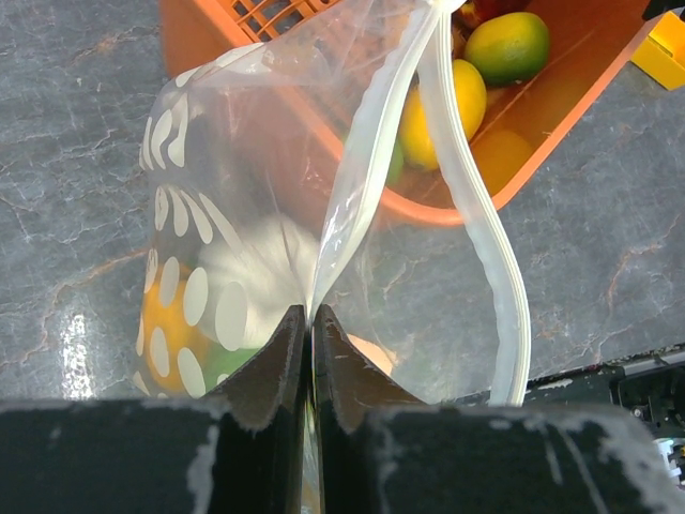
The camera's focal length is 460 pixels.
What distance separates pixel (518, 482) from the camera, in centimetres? Around 3.0 cm
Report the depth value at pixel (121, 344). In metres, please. Around 0.331 m
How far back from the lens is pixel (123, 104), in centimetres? Around 35.4 cm
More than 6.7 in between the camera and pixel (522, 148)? Yes
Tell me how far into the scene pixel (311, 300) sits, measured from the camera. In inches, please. Around 5.2 in
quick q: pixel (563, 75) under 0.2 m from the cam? No
